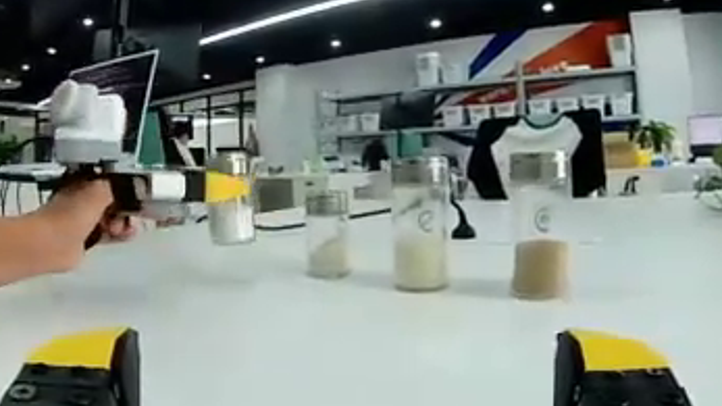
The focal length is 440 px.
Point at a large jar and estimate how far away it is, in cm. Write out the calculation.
Position in the image: (423, 175)
Edge pixels: (394, 223), (446, 223)
Size in the image = 446 - 394 = 52 px
Real size ~ 4.7 cm
Depth = focal length * real size / size in the image = 440 * 4.7 / 52 = 39.8 cm
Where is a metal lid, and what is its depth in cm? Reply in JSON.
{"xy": [533, 165], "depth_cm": 33.1}
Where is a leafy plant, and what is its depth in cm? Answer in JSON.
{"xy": [654, 134], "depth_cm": 252.7}
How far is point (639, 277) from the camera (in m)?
0.331
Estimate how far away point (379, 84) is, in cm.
578.8
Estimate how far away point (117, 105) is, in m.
0.350
